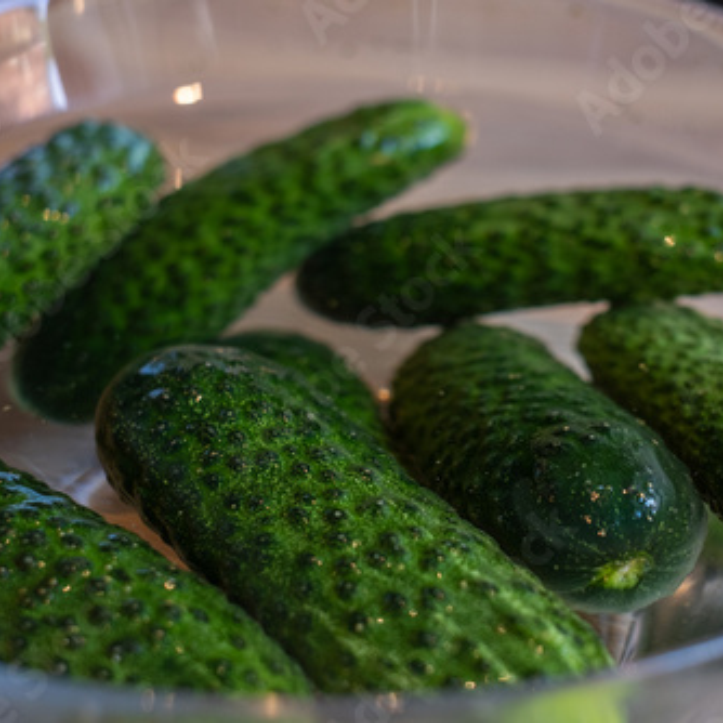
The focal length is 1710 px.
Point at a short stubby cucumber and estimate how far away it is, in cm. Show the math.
Position in the image: (323, 533)
Endpoints: (111, 386), (587, 672)
Apparent size = √((587 − 111)² + (672 − 386)²) = 555 px
Actual size ≈ 9.3 cm
Distance = focal length × actual size / apparent size = 1710 × 9.3 / 555 = 28.7 cm
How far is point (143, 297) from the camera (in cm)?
36.8
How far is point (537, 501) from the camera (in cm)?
30.2
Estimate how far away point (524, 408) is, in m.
0.326
